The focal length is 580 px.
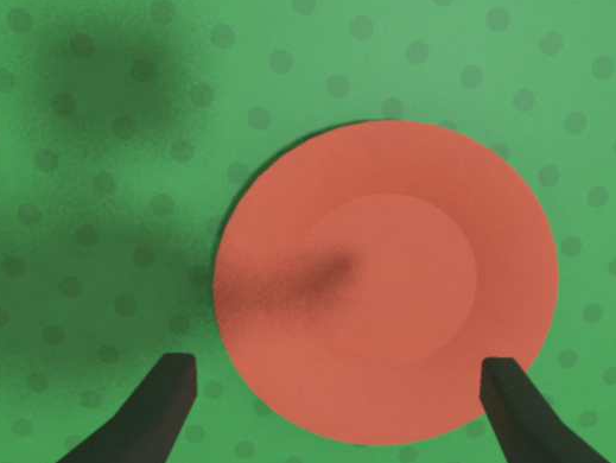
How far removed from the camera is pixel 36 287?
0.876 feet

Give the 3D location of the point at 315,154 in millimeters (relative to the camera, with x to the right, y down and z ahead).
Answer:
(3, -31, 235)

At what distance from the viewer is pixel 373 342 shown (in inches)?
10.61

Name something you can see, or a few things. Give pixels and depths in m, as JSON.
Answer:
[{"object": "plate", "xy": [383, 280], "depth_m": 0.261}]

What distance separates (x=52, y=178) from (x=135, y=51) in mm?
65

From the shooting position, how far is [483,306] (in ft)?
0.858

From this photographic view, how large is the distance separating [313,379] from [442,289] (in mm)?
71

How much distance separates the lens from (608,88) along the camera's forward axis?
24.0 centimetres

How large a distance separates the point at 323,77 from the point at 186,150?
0.215 ft

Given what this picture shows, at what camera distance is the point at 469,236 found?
254 mm

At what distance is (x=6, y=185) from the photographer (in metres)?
0.254

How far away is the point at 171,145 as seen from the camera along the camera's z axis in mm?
248

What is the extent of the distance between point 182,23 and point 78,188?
3.27 inches

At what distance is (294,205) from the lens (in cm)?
24.4

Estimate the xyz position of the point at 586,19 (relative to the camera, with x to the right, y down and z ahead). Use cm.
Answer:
(11.7, -8.9, 23.2)
